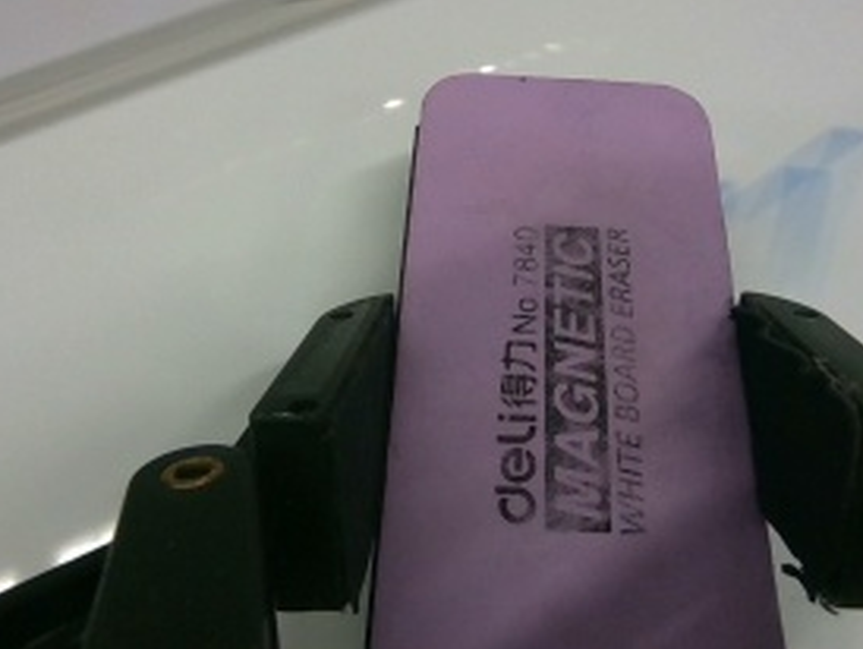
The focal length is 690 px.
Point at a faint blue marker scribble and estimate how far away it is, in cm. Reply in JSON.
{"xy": [785, 212], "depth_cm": 14.7}
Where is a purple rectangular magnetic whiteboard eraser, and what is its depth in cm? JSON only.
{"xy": [577, 571], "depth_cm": 7.7}
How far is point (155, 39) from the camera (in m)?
0.164
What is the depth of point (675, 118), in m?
0.108
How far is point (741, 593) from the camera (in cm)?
7.7
